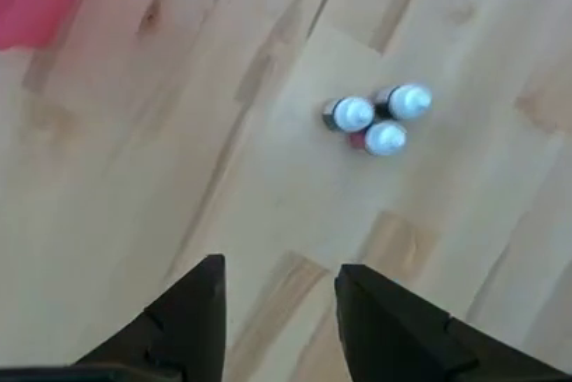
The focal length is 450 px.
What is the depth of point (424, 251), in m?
0.286
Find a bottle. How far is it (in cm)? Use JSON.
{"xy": [348, 112], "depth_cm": 22.8}
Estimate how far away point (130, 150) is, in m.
0.261
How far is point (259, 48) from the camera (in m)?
0.258
